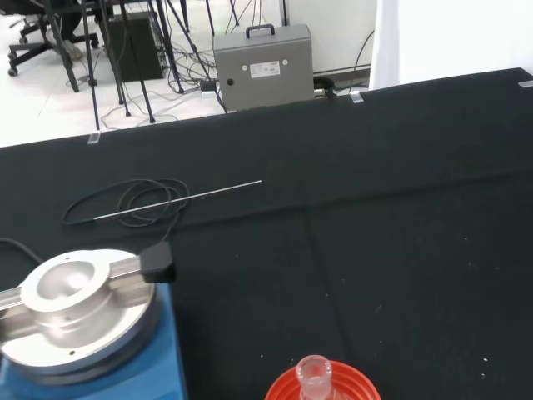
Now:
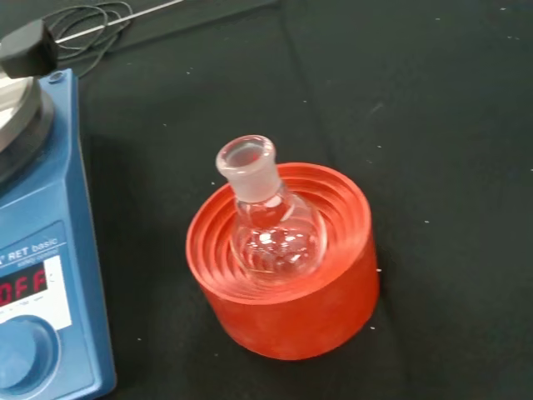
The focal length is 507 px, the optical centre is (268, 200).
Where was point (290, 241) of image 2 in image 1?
out of view
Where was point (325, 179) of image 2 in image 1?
[351, 376]
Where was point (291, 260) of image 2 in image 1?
out of view
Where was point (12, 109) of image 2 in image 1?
[143, 305]
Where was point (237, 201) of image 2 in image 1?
[304, 395]
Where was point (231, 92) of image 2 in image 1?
[271, 278]
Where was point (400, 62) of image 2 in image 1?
[394, 272]
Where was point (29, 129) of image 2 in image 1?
[149, 317]
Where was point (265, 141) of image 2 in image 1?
[326, 361]
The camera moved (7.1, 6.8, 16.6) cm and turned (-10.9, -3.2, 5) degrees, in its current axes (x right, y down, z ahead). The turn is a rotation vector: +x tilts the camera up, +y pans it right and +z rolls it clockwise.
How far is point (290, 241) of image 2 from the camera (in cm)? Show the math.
Same point in image 1: out of view, so can't triangulate
Depth by eye ≈ 24.4 cm
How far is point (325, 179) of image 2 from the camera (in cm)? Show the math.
Same point in image 1: (351, 376)
Lens distortion: small
With the camera's turn undone = (351, 376) rotated by (10.9, 3.2, -5) degrees = (387, 266)
Shift in y = 266 - 179 = 87 px
Pixels from centre = 266 - 200 = 66 px
Depth = (focal length * move down - pixels from centre * move ahead) / shift = (507 * 6.8 - 66 * 16.6) / 87 = (3447.6 - 1095.6) / 87 = 2352 / 87 = 27.0 cm
